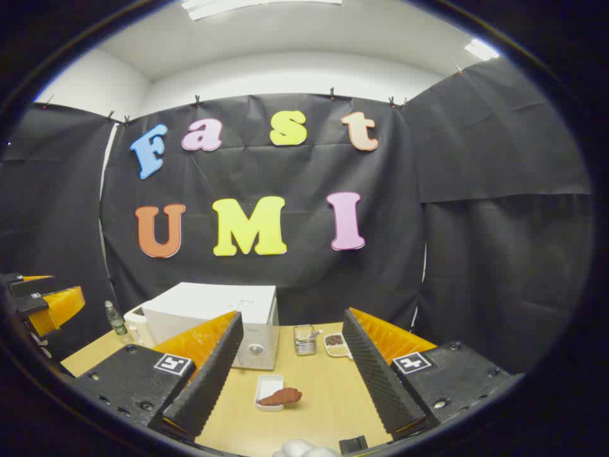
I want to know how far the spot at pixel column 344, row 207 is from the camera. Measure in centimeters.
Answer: 96.3 cm.
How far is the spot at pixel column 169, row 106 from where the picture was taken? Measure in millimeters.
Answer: 827 mm.
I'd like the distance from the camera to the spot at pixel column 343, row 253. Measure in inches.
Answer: 38.1 in.
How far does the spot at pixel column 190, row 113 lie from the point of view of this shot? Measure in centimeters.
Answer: 86.6 cm.
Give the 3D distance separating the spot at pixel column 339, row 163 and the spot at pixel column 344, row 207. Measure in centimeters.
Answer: 25.8 cm.
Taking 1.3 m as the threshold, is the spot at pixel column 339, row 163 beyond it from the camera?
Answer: Nope.
